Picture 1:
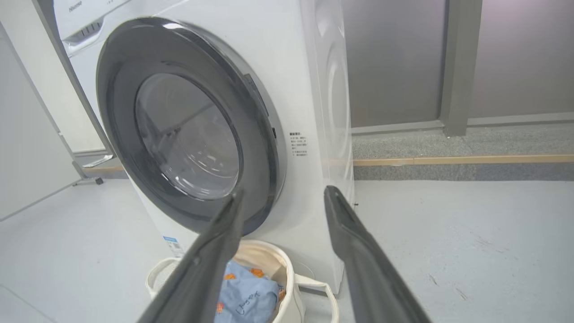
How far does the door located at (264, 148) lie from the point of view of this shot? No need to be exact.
About 39 centimetres.
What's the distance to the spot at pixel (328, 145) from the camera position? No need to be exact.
About 47 centimetres.
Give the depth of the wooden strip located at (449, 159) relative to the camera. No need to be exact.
About 94 centimetres.
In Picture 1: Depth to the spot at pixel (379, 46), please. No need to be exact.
About 110 centimetres.
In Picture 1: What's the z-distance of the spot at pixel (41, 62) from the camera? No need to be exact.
About 151 centimetres.
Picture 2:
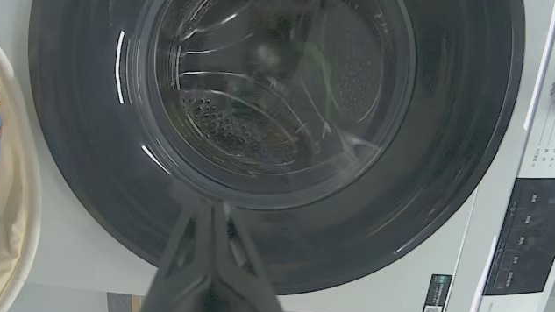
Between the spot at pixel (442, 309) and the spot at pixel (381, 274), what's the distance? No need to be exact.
About 9 centimetres.
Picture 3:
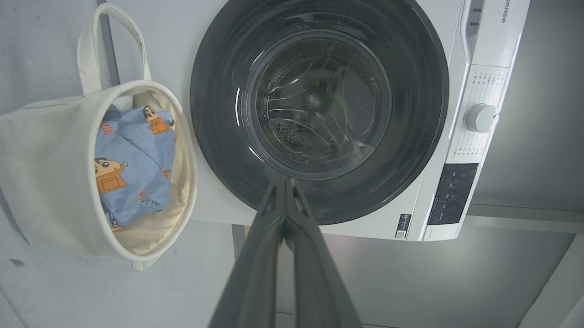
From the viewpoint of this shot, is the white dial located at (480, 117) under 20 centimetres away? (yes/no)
No.
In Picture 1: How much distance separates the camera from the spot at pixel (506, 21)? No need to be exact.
About 84 centimetres.
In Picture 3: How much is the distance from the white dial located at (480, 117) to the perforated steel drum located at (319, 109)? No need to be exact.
About 33 centimetres.
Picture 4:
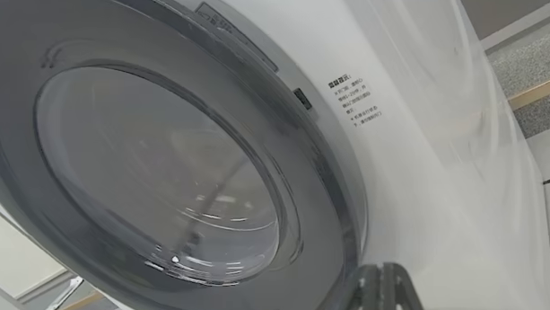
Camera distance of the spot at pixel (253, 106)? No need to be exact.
About 39 centimetres.
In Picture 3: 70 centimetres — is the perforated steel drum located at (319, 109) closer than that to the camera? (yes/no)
Yes.
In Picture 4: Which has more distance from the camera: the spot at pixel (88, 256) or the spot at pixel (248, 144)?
The spot at pixel (88, 256).
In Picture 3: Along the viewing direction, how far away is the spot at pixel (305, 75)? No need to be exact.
About 48 centimetres.
